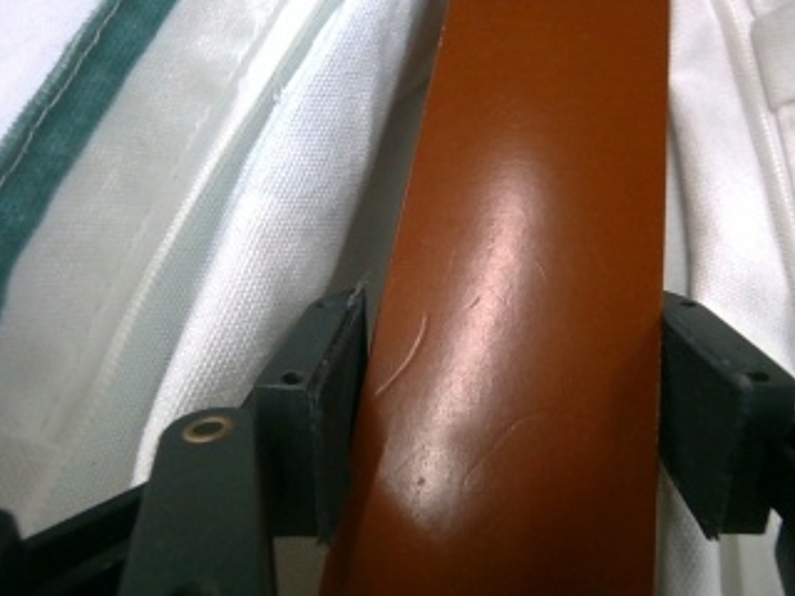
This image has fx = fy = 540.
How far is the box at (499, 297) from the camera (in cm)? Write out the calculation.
True span ≈ 4.3 cm
Edges: (384, 294), (660, 302)
Apparent span = √((660 - 384)² + (302 - 294)²) = 276 px
Depth = focal length · true span / apparent span = 540 · 4.3 / 276 = 8.4 cm
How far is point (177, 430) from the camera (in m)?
0.066
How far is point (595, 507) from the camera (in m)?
0.076
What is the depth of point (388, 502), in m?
0.076
